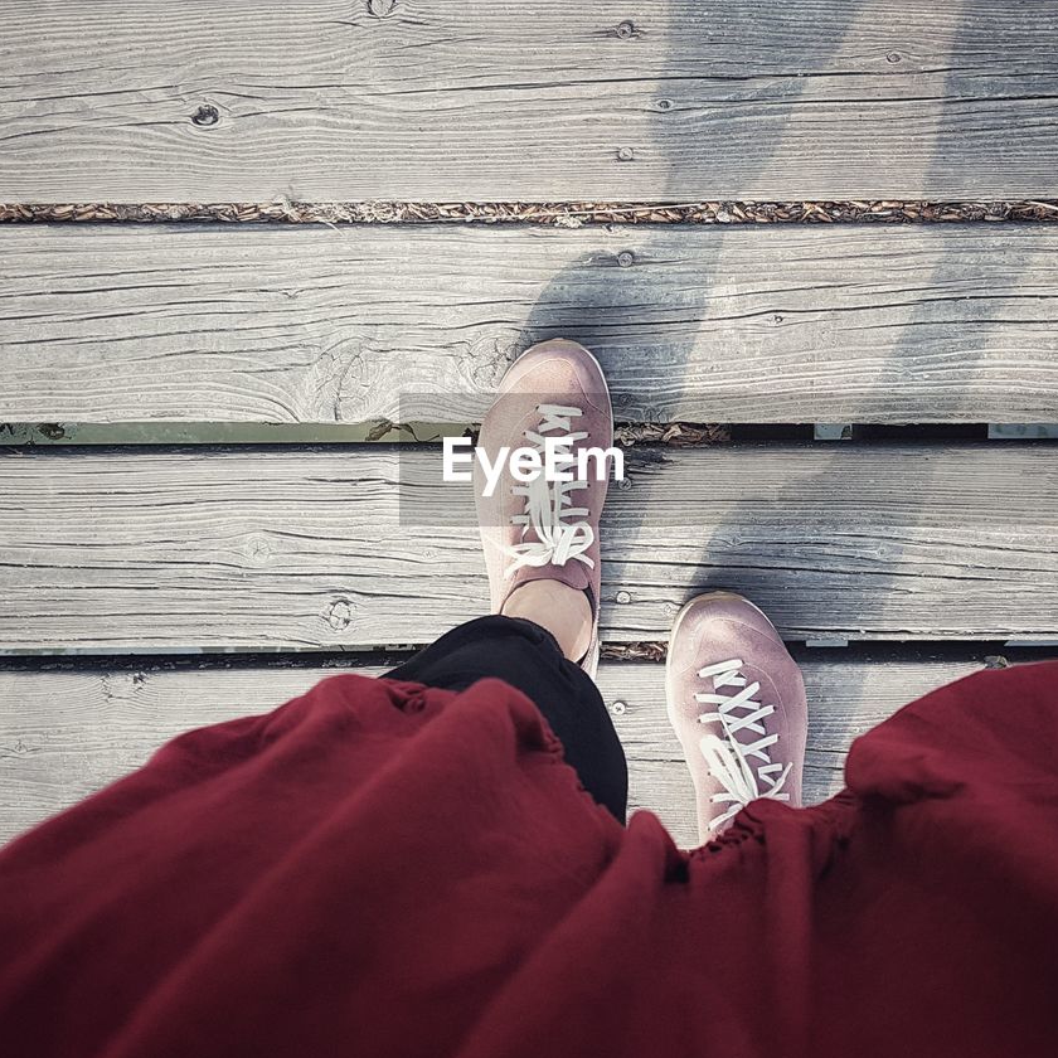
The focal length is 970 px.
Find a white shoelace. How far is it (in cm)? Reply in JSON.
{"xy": [737, 748], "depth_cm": 71.9}
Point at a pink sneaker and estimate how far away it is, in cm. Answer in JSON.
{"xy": [542, 503], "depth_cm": 72.5}
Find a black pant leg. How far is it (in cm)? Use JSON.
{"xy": [542, 687], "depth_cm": 56.3}
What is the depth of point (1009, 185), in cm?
71.6
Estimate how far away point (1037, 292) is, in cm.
72.1
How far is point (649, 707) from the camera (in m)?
0.756
